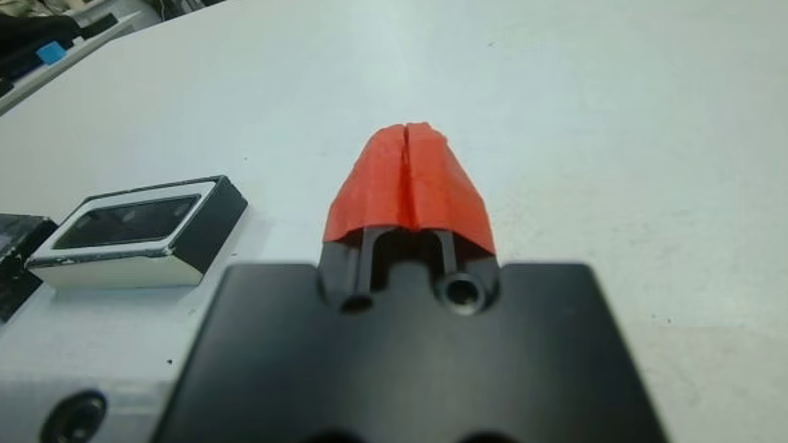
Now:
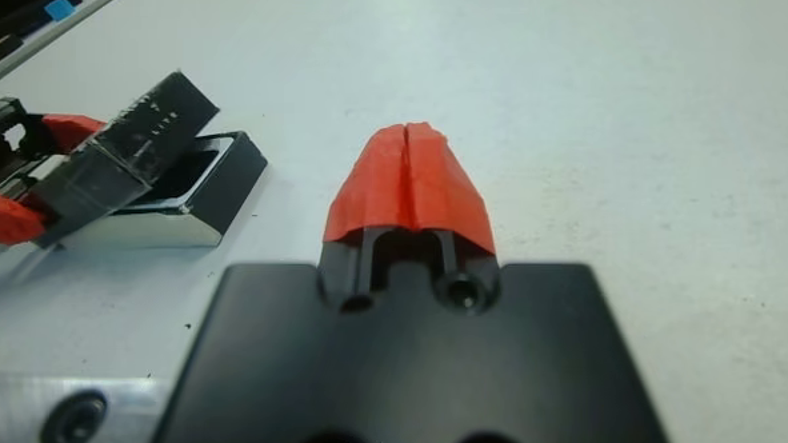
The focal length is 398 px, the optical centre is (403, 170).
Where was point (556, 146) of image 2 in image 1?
[510, 183]
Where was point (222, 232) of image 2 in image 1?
[202, 272]
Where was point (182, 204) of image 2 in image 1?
[165, 247]
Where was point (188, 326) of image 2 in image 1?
[171, 360]
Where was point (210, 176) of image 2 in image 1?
[192, 219]
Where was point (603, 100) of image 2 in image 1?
[552, 140]
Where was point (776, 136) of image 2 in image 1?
[698, 171]
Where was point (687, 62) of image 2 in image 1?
[625, 104]
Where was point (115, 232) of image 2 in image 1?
[100, 275]
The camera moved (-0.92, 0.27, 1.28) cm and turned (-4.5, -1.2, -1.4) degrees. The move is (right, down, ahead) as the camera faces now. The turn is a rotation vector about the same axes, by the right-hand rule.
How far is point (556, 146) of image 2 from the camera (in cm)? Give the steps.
Same point in image 1: (510, 183)
Lens distortion: small
With the camera's turn undone = (510, 183) rotated by (4.5, 1.2, 1.4) degrees = (519, 154)
Parallax in x = 519 - 556 = -37 px
Pixels from centre = 519 - 403 = 116 px
Depth = (focal length × move right - pixels from centre × move ahead) / parallax = (398 × (-0.92) - 116 × 1.28) / (-37) = (-366.16 - 148.48) / (-37) = -514.64 / (-37) = 13.9 cm
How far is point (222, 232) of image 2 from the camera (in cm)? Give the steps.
Same point in image 1: (202, 272)
Lens distortion: small
With the camera's turn undone = (202, 272) rotated by (4.5, 1.2, 1.4) degrees = (214, 234)
Parallax in x = 214 - 222 = -8 px, too small to triangulate
Depth ≈ 16.4 cm
